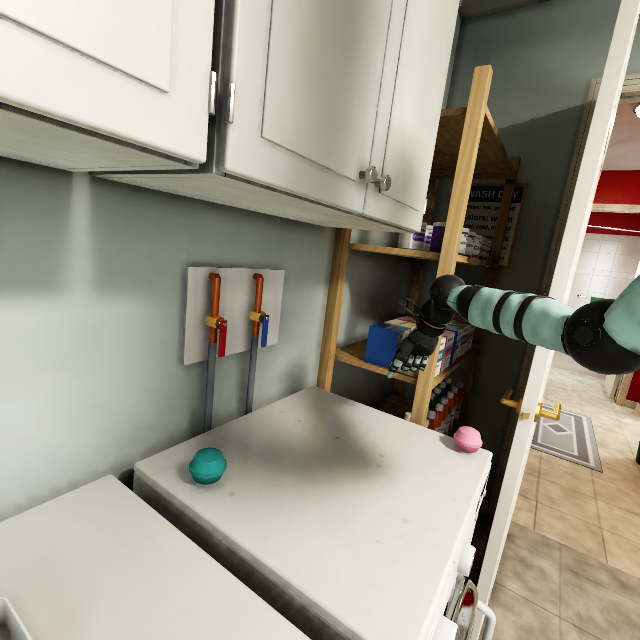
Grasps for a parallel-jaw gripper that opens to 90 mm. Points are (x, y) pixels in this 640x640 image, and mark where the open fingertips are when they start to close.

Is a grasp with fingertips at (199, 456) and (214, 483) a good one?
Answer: Yes

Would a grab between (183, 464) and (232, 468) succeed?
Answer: Yes

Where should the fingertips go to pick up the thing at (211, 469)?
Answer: [[187, 478], [230, 461]]

